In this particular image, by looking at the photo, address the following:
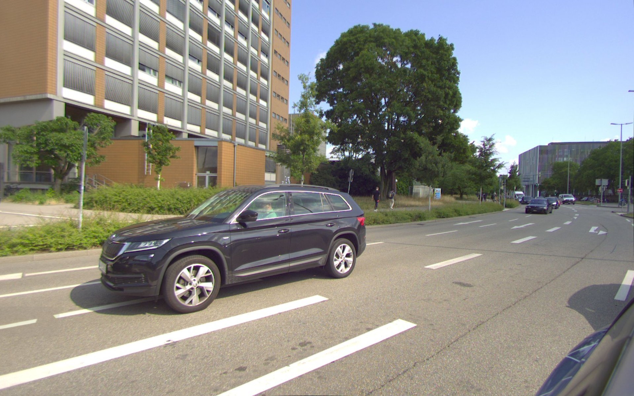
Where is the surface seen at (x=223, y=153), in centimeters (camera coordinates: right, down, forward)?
(-694, -302, 2553)

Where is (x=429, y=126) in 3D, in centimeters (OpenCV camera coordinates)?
(1071, -597, 3012)

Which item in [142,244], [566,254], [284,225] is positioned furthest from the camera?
[566,254]

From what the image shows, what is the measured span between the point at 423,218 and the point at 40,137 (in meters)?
26.1

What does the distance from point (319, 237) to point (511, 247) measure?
714 cm

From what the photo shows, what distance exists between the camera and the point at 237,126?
160ft

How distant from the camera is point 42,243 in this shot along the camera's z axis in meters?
7.74

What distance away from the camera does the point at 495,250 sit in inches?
360

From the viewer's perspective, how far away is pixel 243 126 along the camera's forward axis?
50244 mm

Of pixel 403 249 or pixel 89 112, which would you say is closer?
pixel 403 249

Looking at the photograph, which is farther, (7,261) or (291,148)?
(291,148)

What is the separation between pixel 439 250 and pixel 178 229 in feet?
23.7

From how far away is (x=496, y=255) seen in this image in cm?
848

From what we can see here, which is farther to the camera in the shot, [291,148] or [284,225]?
[291,148]

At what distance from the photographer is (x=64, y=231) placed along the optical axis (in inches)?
323

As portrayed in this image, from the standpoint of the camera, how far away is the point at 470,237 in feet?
39.4

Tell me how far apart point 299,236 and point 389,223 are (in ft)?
39.1

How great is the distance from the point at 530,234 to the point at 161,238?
46.8 feet

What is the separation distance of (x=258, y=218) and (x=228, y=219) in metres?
0.42

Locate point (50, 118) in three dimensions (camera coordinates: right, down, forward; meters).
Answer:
(-19.99, -5.53, 24.95)

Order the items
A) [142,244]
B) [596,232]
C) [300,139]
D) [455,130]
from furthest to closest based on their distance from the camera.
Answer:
[455,130] > [596,232] > [300,139] > [142,244]

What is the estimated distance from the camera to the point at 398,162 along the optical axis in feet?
101

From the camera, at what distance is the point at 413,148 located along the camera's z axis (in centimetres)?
3114
